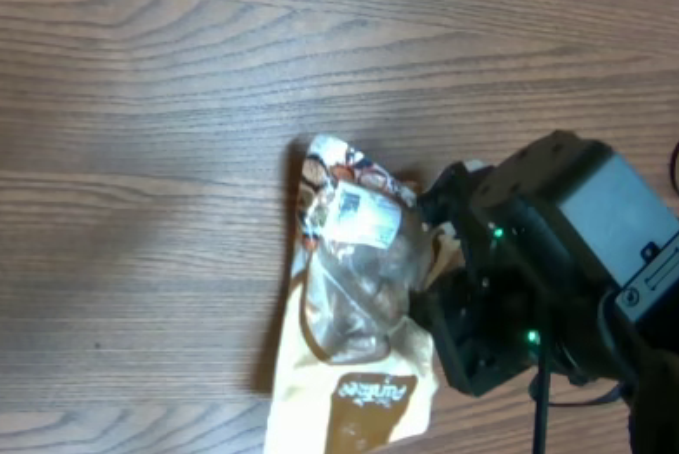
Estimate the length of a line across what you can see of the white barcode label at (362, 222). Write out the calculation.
Physical size ≈ 3.6 cm
Opposite edges: (357, 241), (371, 191)
Size in the image = √((371 - 357)² + (241 - 191)²) = 52 px
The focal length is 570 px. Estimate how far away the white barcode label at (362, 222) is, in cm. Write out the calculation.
Distance from the camera = focal length × physical size / size in the image = 570 × 3.6 / 52 = 39.5 cm
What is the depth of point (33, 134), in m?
0.362
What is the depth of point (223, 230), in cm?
39.7
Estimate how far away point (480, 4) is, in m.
0.432
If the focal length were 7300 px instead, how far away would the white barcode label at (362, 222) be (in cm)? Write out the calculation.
Distance from the camera = focal length × physical size / size in the image = 7300 × 3.6 / 52 = 505.4 cm
